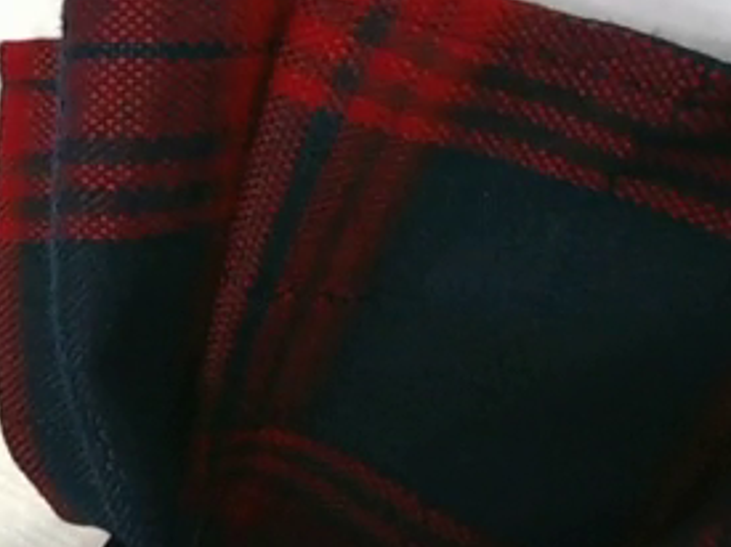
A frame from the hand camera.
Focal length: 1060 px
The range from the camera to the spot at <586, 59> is 0.126m.
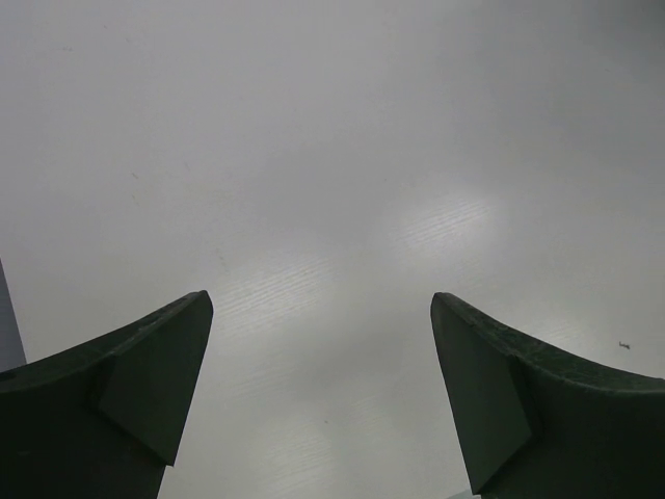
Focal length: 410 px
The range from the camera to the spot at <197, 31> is 0.448m.
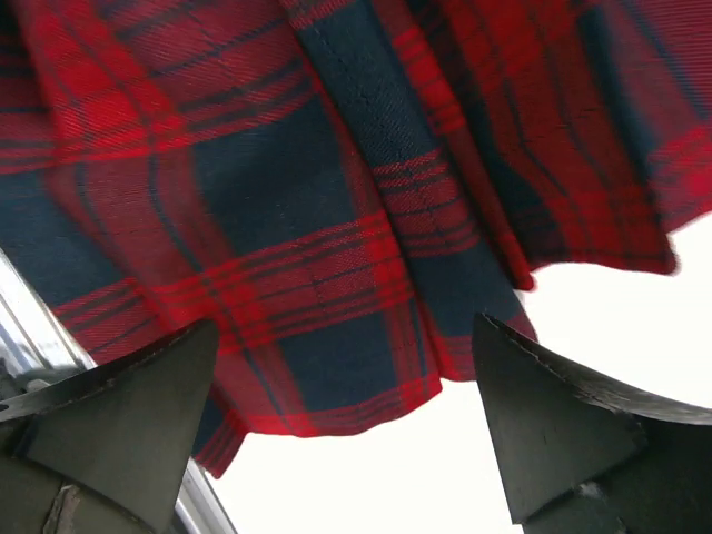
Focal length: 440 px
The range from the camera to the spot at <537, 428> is 0.095m.
